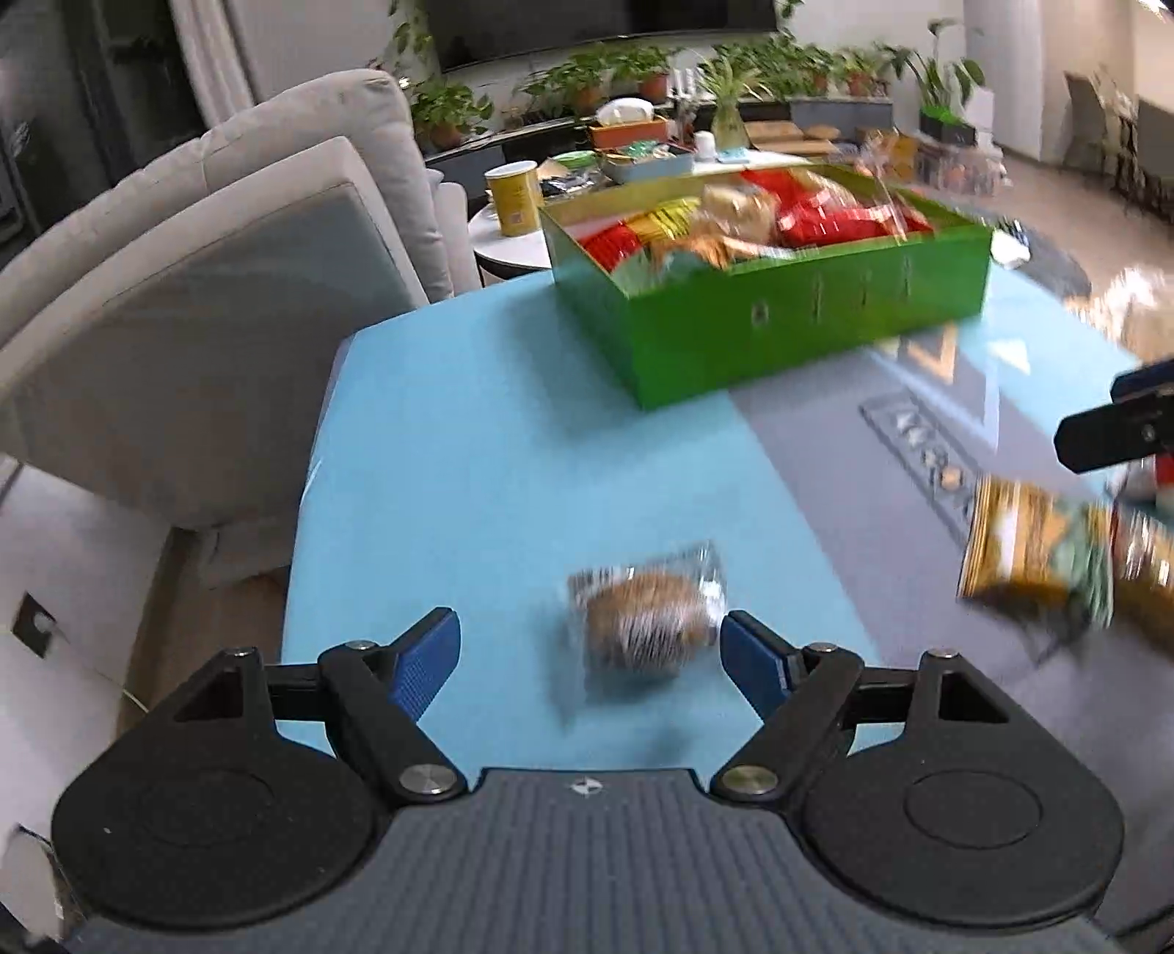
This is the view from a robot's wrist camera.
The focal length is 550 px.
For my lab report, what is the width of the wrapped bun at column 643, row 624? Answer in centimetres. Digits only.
5.1
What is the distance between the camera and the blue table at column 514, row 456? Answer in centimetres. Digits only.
28.3
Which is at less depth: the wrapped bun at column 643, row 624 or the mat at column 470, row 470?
wrapped bun
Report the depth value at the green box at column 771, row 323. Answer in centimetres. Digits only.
27.0
